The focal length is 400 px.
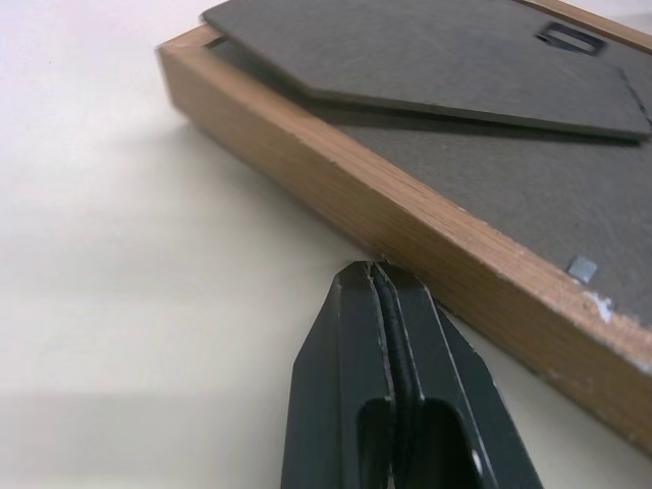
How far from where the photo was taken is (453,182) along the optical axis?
9.4 cm

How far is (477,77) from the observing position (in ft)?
0.36

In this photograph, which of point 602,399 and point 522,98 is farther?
point 522,98

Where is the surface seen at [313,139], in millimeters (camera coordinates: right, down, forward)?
(-3, -25, 92)

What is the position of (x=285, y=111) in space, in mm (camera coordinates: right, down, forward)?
(-10, -33, 97)

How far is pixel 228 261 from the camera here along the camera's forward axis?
4.12 inches

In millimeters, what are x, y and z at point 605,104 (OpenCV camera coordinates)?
(82, -42, 116)

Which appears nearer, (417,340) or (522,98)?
(417,340)

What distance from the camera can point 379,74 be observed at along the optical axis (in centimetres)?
9.9

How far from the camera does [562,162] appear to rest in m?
0.10

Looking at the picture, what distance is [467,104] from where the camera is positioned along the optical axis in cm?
10.1

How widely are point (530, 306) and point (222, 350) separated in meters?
0.07

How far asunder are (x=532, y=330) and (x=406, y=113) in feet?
0.20

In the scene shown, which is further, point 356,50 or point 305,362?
point 356,50

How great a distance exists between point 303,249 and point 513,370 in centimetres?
6.0

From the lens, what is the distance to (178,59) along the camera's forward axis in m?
0.11

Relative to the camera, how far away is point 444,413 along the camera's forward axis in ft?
0.18

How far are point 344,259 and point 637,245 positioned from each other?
68 millimetres

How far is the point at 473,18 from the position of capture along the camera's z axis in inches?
5.32

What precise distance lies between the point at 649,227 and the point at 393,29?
0.276 feet
